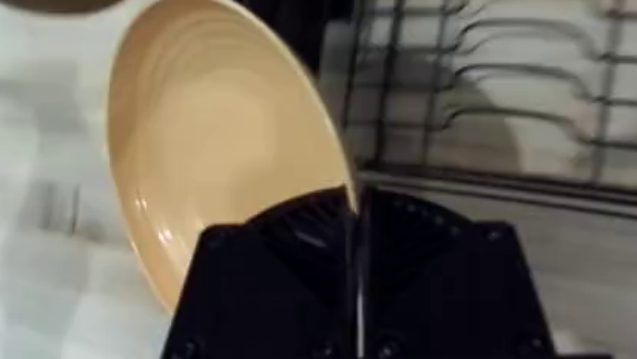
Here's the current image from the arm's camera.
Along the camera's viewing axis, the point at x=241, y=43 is 21.8 centimetres out.
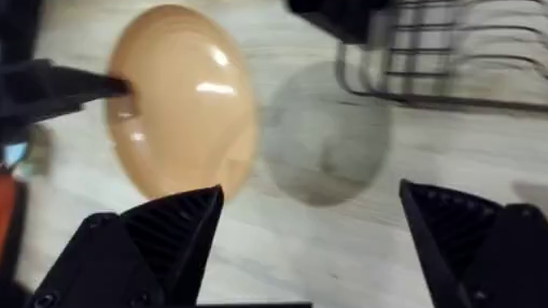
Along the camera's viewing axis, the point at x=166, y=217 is 16.6 centimetres out.
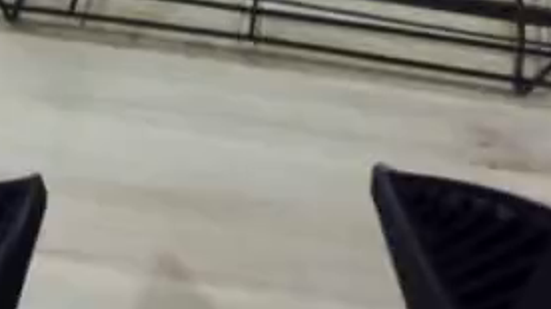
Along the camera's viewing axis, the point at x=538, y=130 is 44.8 centimetres out.
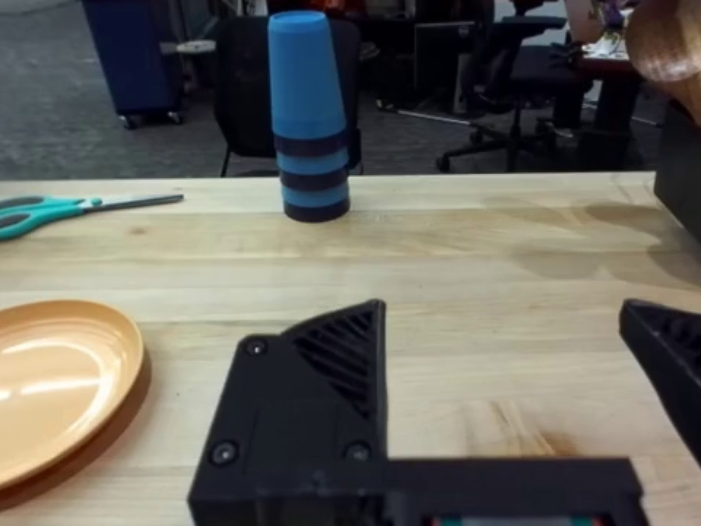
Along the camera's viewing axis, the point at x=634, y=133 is 302.5 centimetres out.
